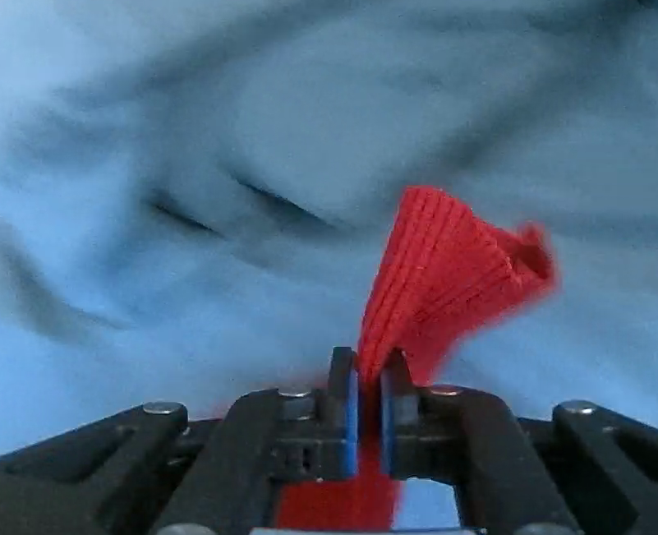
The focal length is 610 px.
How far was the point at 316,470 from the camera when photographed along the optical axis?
9.3 cm

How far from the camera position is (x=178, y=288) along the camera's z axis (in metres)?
0.285

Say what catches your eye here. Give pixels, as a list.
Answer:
- red ribbed cloth (444, 269)

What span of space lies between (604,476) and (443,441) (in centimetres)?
2.8

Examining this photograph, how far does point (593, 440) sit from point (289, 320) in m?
0.181

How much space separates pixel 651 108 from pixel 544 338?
0.177m

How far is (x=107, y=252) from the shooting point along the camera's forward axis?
27.1 centimetres

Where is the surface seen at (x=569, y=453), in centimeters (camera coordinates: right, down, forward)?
(3.4, 2.7, 8.1)

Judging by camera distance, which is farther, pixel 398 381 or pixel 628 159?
pixel 628 159

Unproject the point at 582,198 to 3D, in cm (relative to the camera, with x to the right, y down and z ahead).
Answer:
(11.6, -3.1, 26.4)

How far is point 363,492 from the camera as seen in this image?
130 mm

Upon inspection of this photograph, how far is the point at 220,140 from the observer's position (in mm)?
273

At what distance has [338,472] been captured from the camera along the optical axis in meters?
0.094

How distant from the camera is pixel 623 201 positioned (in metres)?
0.256

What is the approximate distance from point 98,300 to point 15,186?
0.225ft

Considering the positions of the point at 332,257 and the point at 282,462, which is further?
the point at 332,257

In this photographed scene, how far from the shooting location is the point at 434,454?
9.3 centimetres
